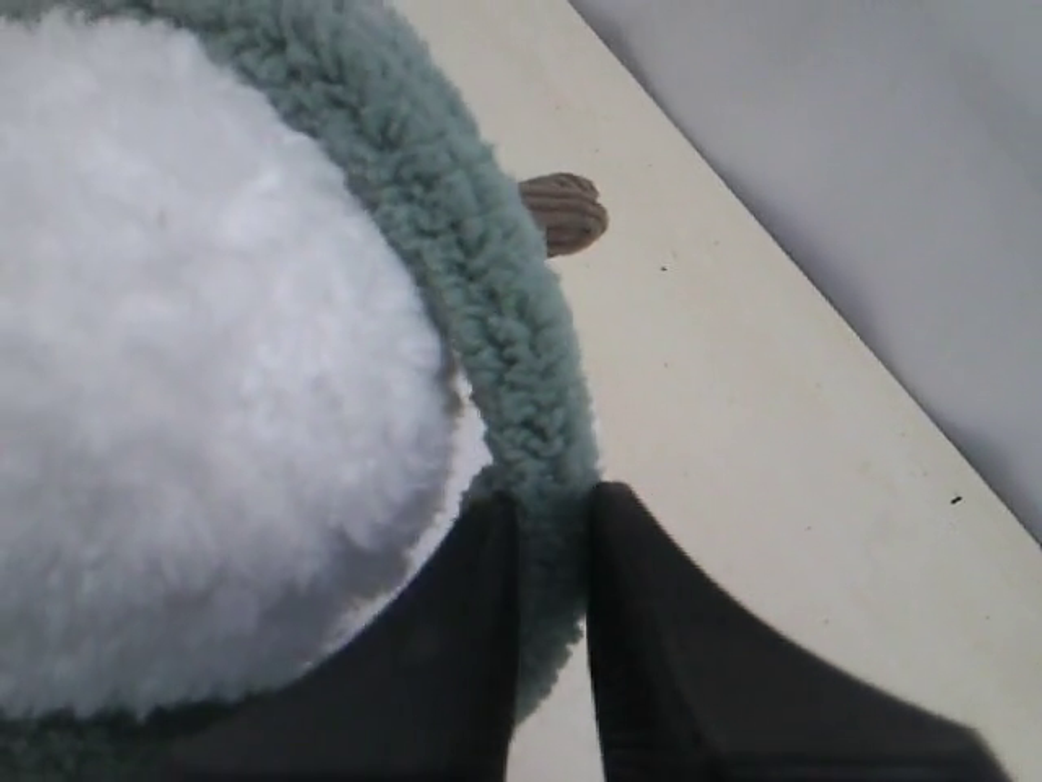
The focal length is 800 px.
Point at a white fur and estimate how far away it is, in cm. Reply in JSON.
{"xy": [225, 395], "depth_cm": 9.8}
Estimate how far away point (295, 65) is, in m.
0.10
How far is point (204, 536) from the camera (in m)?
0.10
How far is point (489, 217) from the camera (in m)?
0.11
